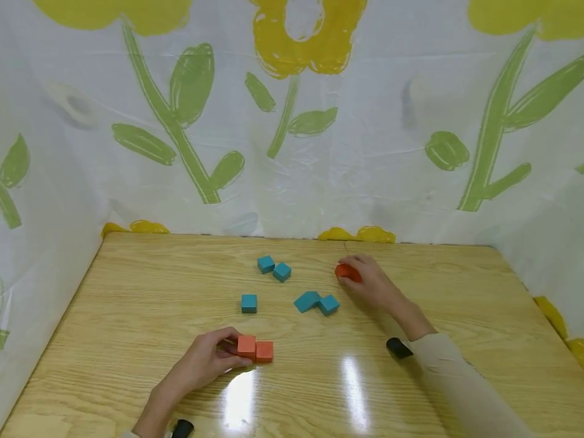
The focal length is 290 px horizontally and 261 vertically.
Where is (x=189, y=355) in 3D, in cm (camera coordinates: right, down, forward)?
(-15.7, 23.1, 42.1)

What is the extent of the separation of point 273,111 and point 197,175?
0.21m

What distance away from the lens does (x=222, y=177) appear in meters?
0.58

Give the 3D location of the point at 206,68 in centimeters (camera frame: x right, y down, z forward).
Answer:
(-13.5, -26.2, 43.5)

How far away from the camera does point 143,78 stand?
437 mm

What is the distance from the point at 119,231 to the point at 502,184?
89.6cm

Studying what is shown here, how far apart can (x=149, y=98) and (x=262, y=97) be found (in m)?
0.19

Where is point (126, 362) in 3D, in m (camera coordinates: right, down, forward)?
(-0.296, 0.285, 0.481)

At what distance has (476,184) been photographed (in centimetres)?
63.5

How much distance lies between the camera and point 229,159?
0.56m

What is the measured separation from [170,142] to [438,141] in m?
0.50

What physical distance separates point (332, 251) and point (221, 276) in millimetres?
276

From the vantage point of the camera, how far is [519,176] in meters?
0.64

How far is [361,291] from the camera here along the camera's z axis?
59.4 centimetres

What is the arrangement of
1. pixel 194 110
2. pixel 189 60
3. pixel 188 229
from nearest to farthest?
pixel 189 60
pixel 194 110
pixel 188 229

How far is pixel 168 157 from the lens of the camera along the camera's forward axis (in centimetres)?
54.8

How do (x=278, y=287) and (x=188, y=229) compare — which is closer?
(x=278, y=287)

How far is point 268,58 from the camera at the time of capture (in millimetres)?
423

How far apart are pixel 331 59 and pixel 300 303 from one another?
1.596 ft

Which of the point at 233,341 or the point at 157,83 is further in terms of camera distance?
the point at 233,341

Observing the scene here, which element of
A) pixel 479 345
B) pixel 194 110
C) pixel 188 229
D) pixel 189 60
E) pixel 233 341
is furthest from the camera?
pixel 188 229

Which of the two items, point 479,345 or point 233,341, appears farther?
point 479,345

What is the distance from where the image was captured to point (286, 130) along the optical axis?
502 mm
